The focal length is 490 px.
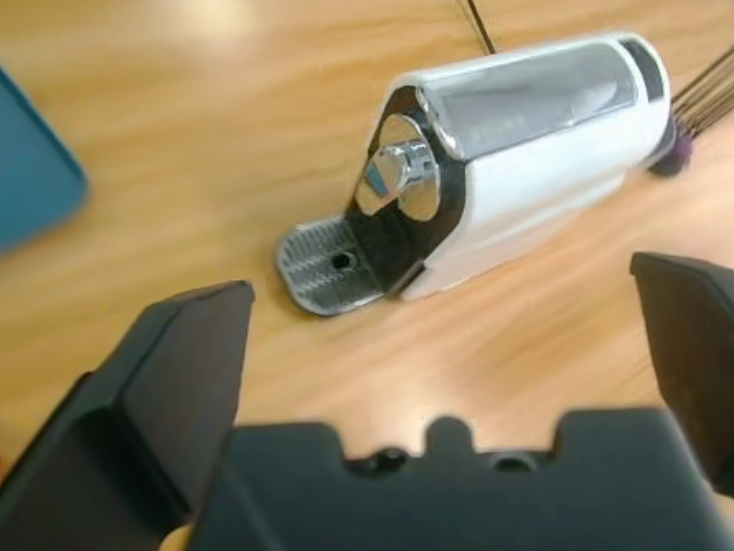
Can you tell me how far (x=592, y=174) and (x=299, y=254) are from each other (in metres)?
0.241

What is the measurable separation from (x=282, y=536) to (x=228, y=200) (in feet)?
1.415

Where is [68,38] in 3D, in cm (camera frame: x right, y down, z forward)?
(-25.1, -19.9, 46.8)

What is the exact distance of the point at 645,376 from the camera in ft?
1.685

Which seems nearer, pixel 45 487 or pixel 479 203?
pixel 45 487

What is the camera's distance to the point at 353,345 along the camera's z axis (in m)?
0.438

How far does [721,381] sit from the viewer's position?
0.075 m

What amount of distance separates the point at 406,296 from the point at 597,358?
0.776 ft

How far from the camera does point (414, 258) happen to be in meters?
0.364

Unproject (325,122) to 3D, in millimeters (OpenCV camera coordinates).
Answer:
(-39, -150, 510)

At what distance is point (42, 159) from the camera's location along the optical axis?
424 mm

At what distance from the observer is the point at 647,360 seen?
20.53 inches

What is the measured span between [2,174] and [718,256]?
0.773 m

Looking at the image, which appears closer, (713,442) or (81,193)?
(713,442)

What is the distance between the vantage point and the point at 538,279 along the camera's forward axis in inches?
20.37

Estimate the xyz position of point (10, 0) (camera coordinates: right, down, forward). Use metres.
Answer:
(-0.298, -0.230, 0.467)

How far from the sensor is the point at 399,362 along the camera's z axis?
0.444 m

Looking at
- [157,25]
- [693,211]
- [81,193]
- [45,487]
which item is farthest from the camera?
[693,211]

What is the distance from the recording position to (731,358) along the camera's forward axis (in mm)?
73

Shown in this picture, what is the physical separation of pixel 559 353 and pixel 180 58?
46.3cm

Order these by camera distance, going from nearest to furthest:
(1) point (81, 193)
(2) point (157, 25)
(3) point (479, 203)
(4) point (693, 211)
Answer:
(3) point (479, 203) < (1) point (81, 193) < (2) point (157, 25) < (4) point (693, 211)

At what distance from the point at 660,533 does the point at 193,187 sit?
0.456 m
